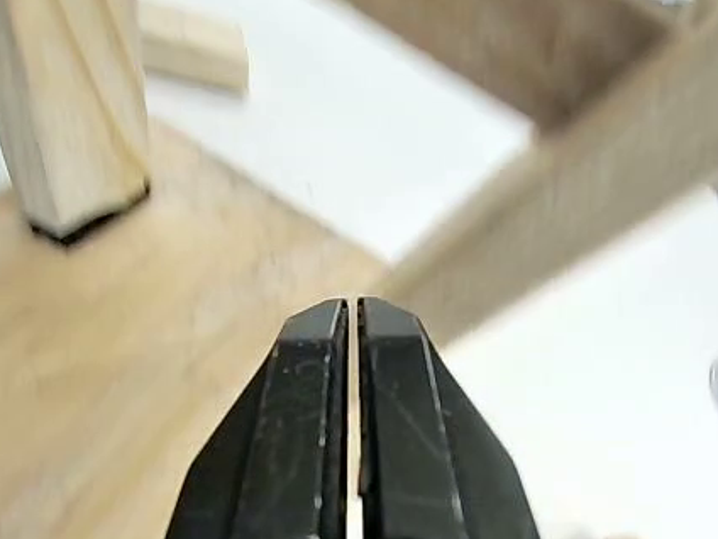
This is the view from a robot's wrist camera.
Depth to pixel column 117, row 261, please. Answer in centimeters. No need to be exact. Roughly 18 cm
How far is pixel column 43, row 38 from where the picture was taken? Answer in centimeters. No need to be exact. Roughly 13 cm
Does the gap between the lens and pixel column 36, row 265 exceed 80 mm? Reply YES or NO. YES
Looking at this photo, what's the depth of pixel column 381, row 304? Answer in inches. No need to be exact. Roughly 4 in
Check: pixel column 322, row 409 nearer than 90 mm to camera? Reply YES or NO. YES
